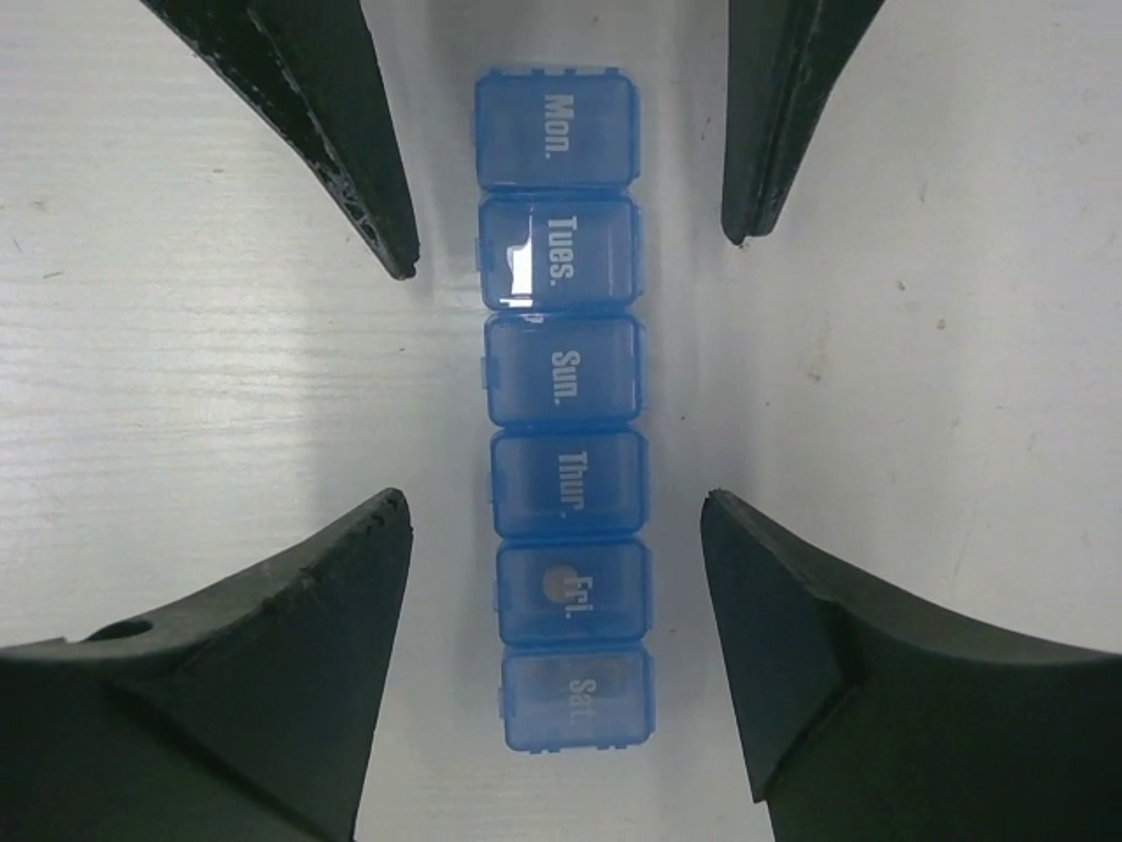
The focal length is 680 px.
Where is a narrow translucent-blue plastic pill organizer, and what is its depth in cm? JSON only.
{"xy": [554, 130], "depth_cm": 16.1}
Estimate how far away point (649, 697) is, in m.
0.179
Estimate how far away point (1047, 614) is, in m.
0.207
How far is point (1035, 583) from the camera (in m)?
0.206
